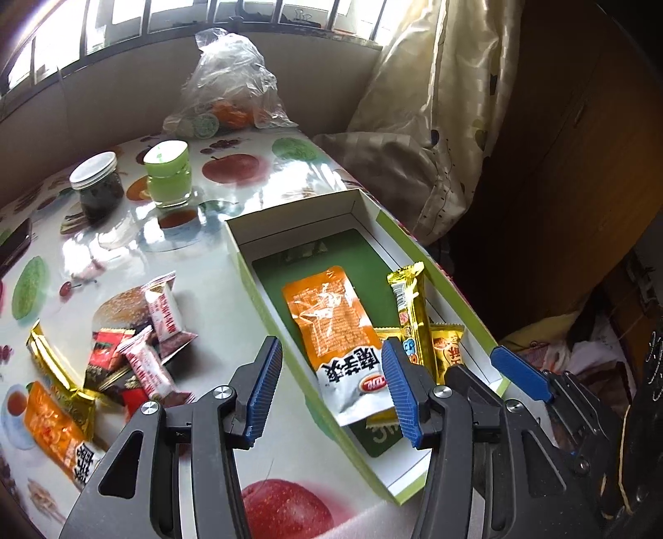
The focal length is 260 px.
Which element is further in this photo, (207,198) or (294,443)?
(207,198)

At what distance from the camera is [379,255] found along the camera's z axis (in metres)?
0.26

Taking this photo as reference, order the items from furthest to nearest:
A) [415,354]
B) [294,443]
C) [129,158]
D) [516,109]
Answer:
[516,109] > [129,158] > [415,354] > [294,443]

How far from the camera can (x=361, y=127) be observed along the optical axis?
0.58 metres

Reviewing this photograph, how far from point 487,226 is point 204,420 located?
0.91 metres

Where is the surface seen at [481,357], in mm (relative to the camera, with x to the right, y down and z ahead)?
(138, 72, 194)

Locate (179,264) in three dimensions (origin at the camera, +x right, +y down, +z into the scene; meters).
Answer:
(-0.137, -0.013, 0.204)

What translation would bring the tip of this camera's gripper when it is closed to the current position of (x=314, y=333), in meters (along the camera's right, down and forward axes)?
(-0.011, 0.004, 0.050)

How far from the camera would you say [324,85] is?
50.1 centimetres

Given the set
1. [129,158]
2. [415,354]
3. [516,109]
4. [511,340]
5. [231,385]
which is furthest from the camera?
[511,340]

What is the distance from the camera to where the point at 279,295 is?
0.20m

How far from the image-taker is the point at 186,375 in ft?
0.50

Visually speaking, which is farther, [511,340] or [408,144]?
[511,340]

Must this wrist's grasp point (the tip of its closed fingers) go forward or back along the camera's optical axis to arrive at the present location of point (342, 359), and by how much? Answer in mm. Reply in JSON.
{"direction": "forward", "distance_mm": 34}

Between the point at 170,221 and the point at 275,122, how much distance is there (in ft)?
0.80

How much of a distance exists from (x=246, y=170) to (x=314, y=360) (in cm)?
26.5

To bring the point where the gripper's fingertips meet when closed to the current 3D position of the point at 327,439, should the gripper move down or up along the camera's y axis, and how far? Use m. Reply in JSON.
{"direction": "down", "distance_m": 0.075}

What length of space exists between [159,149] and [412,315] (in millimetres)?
304

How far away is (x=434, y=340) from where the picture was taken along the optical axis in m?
0.20

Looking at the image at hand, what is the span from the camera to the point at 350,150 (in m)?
0.55

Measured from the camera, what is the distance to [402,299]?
0.20m

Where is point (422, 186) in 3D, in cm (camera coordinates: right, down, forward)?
(22.1, -22.0, 55.4)

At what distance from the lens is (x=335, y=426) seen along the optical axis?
0.425 feet

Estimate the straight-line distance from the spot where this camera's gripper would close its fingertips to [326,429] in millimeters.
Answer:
72

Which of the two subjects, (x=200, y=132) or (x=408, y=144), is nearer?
(x=200, y=132)

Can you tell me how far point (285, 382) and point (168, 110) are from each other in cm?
54.0

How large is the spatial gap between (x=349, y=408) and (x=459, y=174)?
57.0 cm
